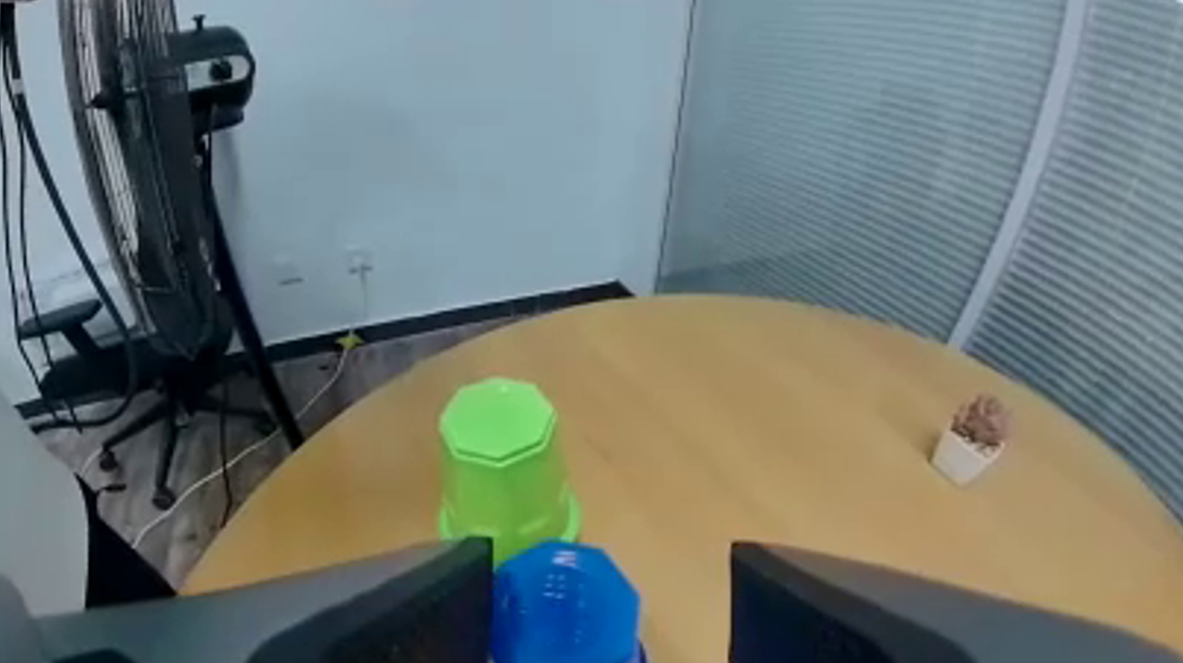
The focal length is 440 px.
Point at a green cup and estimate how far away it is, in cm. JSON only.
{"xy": [503, 473], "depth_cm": 16.6}
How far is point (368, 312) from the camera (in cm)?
161.9
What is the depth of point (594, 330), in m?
0.524
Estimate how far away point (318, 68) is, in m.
1.119
